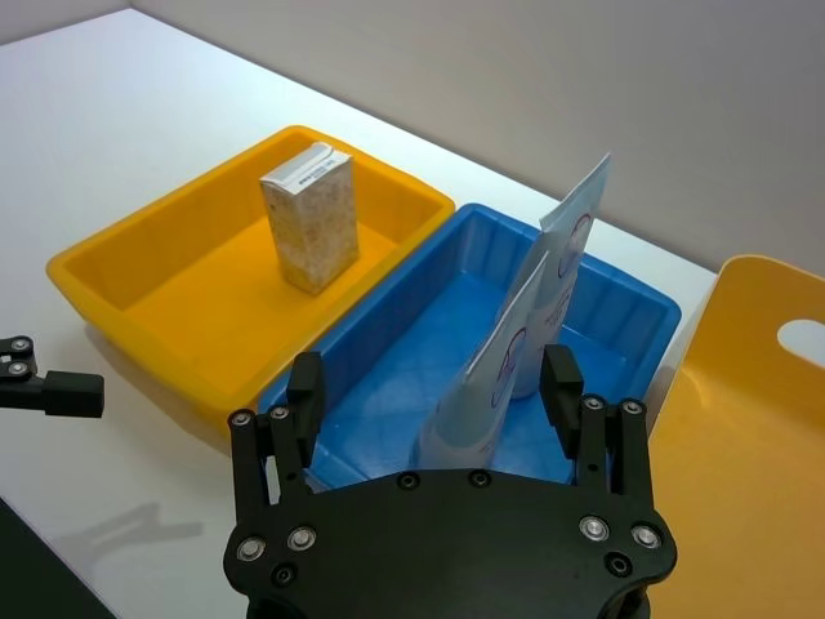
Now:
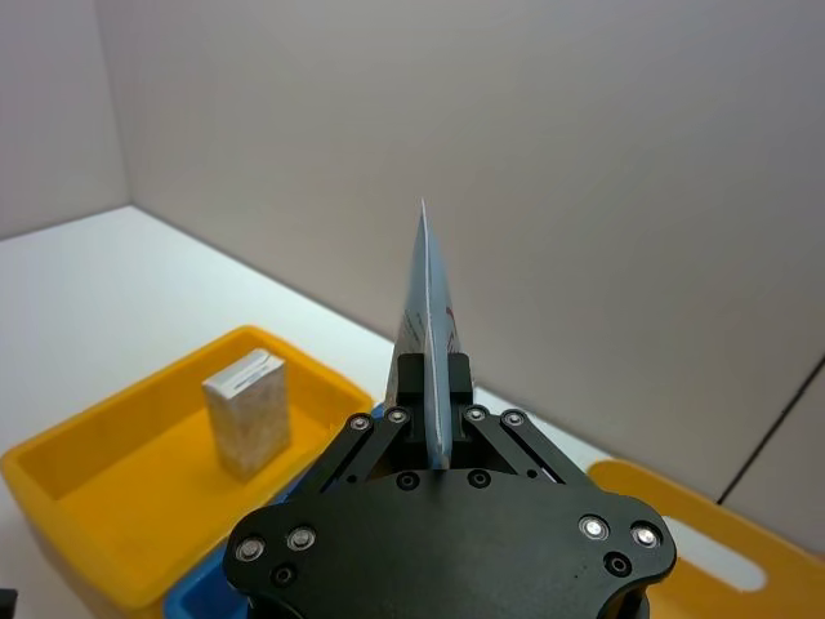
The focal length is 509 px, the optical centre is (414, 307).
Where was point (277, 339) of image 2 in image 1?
[335, 140]
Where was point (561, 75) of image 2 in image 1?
out of view
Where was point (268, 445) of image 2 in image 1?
[336, 256]
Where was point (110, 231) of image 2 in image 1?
[116, 35]
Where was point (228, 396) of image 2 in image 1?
[293, 193]
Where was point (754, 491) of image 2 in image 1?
out of view
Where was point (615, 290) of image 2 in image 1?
[759, 59]
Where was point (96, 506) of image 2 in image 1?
[158, 321]
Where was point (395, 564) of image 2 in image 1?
on the gripper
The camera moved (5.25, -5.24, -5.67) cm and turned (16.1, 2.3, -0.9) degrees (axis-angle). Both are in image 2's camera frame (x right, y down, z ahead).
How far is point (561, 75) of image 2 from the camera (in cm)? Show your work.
Same point in image 1: out of view, so can't triangulate
Depth ≈ 41.8 cm
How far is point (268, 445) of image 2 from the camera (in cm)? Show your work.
Same point in image 1: (336, 256)
Lens distortion: small
Corrected for the turn = (336, 256) rotated by (-16.1, -2.3, 0.9) degrees = (313, 399)
Shift in y = 399 - 445 = -46 px
Pixels from centre = 399 - 307 = 92 px
Depth = (focal length · move down - pixels from centre · move ahead) / shift = (509 · (-5.24) - 92 · (-5.67)) / (-46) = (-2667.16 - (-521.64)) / (-46) = -2145.52 / (-46) = 46.6 cm
